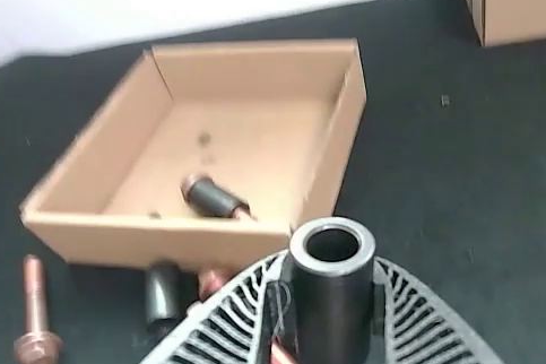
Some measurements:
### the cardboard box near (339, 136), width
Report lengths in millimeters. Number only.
169

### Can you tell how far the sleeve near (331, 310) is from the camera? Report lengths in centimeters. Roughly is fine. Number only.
12

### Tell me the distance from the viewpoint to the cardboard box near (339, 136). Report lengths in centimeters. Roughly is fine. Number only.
30

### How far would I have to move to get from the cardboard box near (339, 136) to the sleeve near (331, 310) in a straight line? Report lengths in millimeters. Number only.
191

